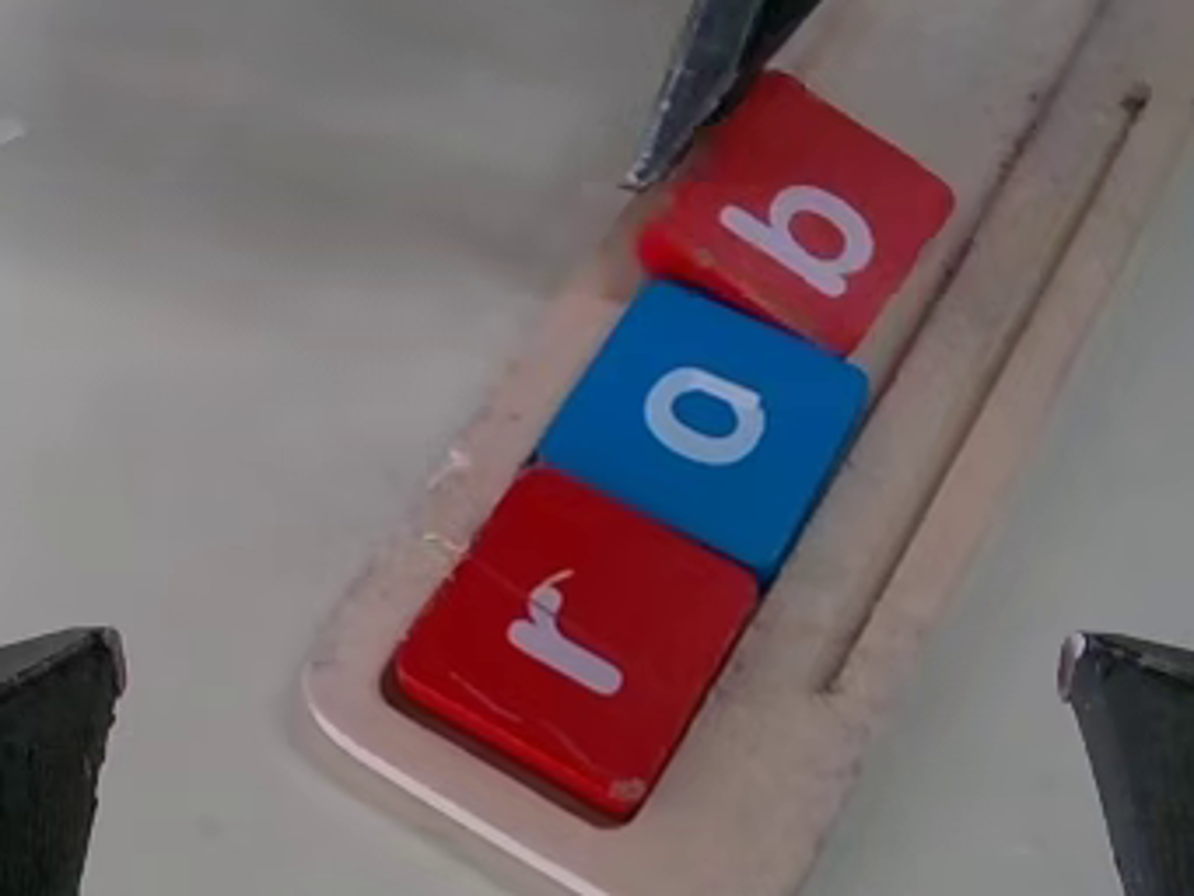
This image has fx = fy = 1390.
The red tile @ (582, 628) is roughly 3.1 cm across.
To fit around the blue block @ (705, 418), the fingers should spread 3.1 cm.
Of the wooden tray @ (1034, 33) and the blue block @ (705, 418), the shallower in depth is the blue block.
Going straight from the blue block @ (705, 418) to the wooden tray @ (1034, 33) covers 8.6 cm.
